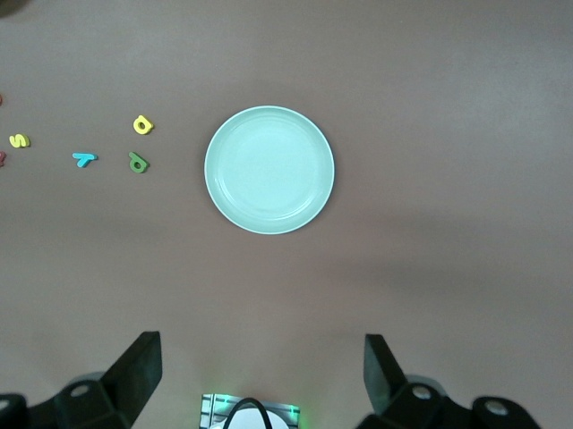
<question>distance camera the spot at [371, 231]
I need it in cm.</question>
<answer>58.2 centimetres</answer>
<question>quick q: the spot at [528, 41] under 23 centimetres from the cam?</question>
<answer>nope</answer>
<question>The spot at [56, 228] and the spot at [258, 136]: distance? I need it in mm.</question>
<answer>387 millimetres</answer>
